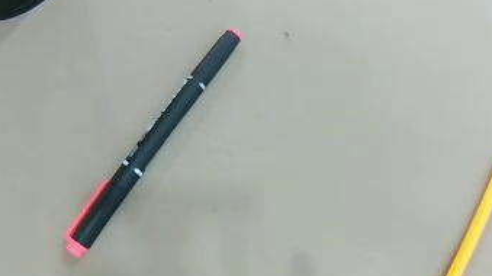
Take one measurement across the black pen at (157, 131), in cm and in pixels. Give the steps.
Real span ≈ 13.0 cm
Edge pixels: (69, 252), (231, 30)
Span in pixels = √((231 - 69)² + (252 - 30)²) = 275 px
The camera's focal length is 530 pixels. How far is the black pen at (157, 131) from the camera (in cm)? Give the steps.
Distance = focal length × real span / span in pixels = 530 × 13.0 / 275 = 25.1 cm
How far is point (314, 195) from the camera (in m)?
0.26
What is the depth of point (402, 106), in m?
0.27
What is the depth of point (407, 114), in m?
0.27
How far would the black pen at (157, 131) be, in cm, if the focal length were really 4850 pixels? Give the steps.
Distance = focal length × real span / span in pixels = 4850 × 13.0 / 275 = 229.3 cm
